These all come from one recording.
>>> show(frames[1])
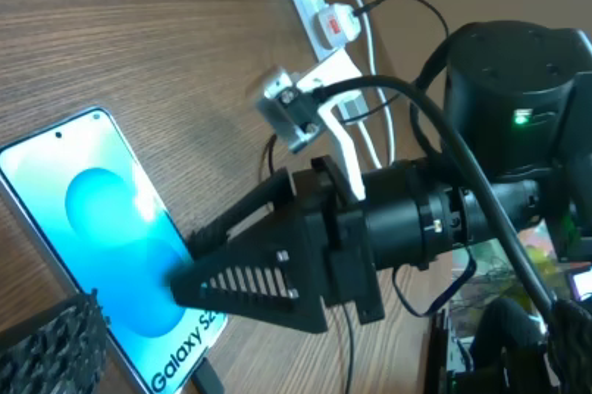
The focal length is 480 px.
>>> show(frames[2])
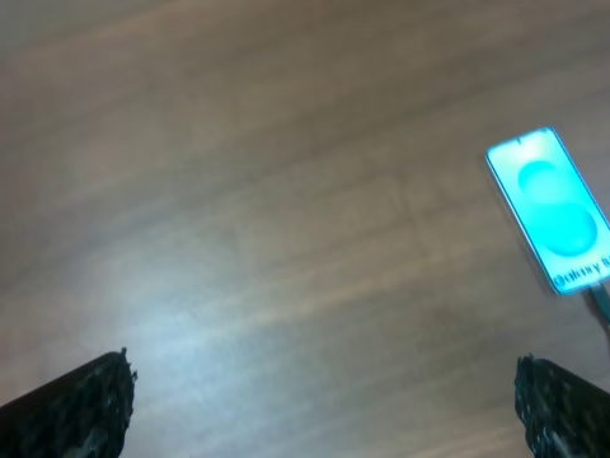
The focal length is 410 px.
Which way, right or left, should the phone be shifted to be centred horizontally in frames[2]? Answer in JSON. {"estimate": "left"}
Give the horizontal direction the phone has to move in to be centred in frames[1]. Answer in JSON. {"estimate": "right"}
